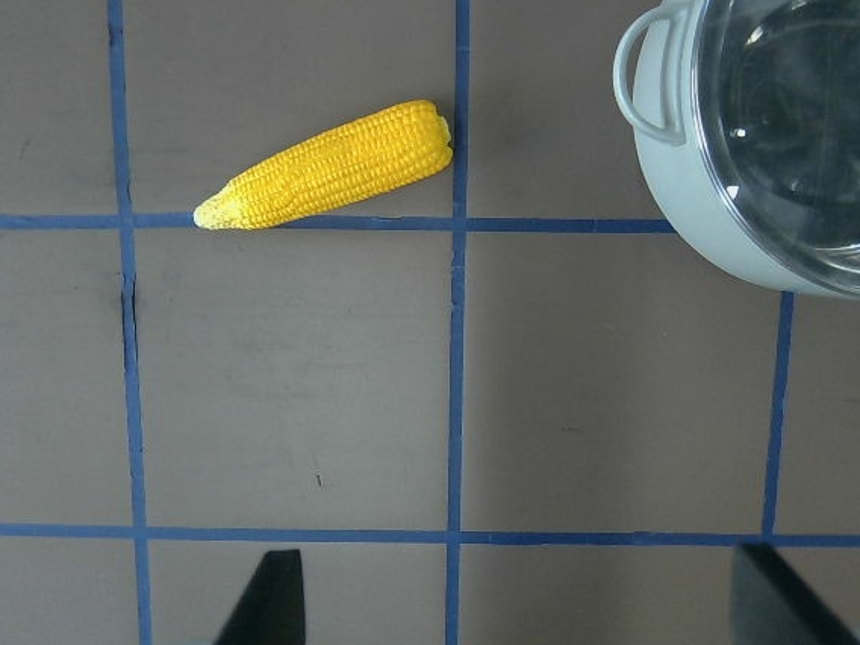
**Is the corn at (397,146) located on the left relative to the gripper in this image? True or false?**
True

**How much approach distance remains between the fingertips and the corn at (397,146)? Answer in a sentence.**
For the fingertips to be even with the corn at (397,146), the arm must advance 30.7 cm.

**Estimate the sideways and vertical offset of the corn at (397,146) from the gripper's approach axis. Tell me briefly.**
The gripper should go 5.1 cm left and 13.3 cm up.

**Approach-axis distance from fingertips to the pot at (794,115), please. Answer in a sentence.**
Depth-wise, along the approach, the pot at (794,115) lies in front of the fingers by 29.0 cm.

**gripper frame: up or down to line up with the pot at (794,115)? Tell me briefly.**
It's up.

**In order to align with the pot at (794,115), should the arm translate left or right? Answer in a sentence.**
With the gripper as reference, the pot at (794,115) sits to the right.

